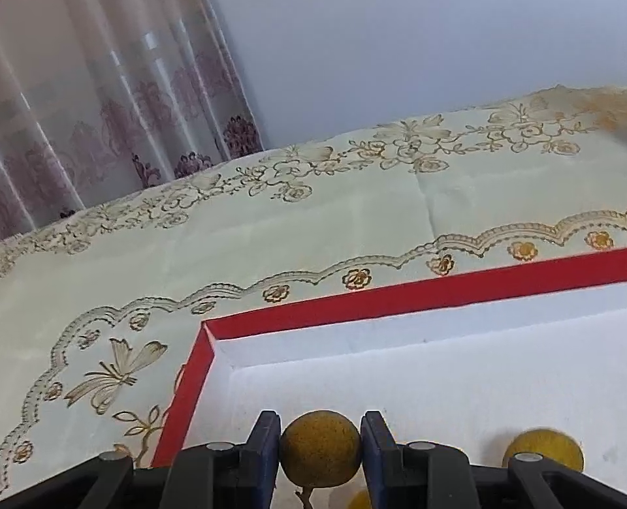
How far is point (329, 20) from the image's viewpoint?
3.433ft

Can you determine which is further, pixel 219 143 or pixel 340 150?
pixel 219 143

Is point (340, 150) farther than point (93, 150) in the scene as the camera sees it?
No

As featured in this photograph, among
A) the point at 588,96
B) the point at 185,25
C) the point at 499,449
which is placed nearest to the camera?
the point at 499,449

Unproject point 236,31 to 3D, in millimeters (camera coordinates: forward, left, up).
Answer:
(1139, 193, 567)

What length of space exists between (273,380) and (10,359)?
0.26 metres

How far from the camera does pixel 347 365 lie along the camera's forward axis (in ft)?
0.79

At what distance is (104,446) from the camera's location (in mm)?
242

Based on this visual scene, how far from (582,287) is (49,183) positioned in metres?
0.93

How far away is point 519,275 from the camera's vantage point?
220 mm

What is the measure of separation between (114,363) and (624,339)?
0.995 ft

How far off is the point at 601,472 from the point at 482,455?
0.168 feet

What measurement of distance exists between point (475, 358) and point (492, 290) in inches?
1.33

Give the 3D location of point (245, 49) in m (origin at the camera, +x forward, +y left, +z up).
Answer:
(1.166, 0.171, 0.525)

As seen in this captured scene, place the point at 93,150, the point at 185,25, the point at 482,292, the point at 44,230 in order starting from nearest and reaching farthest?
the point at 482,292 < the point at 44,230 < the point at 93,150 < the point at 185,25

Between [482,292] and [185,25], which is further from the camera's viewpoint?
[185,25]

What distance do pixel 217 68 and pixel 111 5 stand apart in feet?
1.10

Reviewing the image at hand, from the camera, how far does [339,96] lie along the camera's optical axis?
115.5 cm

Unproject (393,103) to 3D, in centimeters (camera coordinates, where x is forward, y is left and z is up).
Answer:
(111.6, -18.7, 36.1)

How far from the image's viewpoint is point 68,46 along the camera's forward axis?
846mm

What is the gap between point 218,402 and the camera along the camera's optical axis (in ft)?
0.79

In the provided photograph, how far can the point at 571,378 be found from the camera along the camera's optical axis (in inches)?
7.68

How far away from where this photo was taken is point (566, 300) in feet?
0.72
